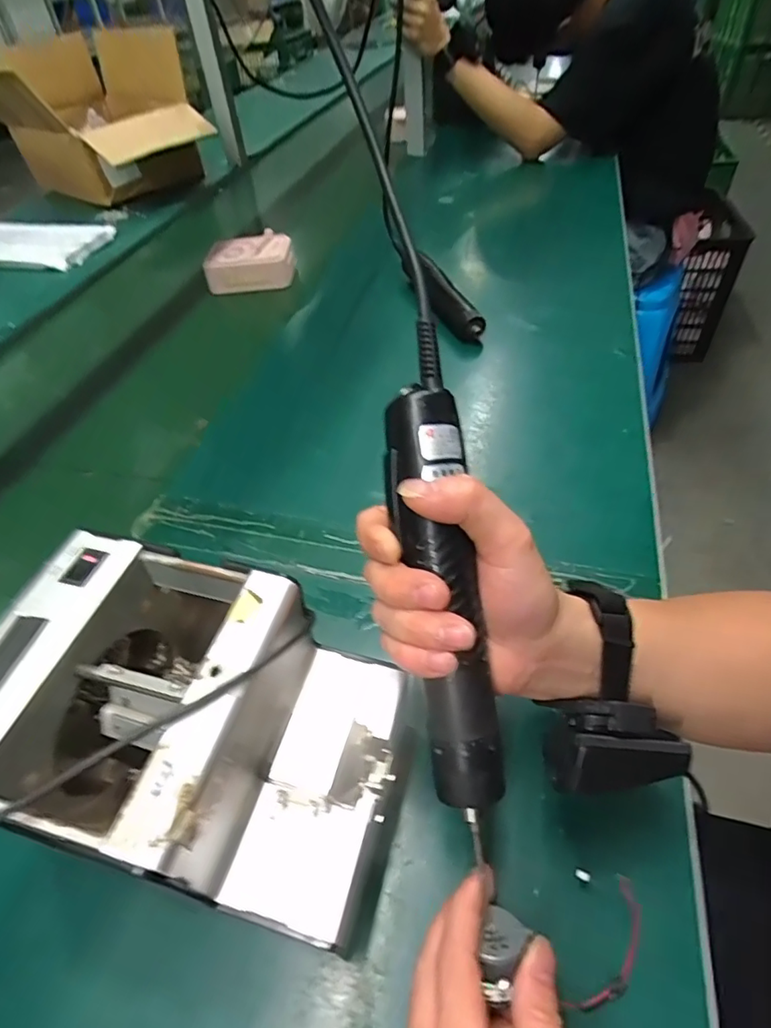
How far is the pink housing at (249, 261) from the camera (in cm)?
84.2
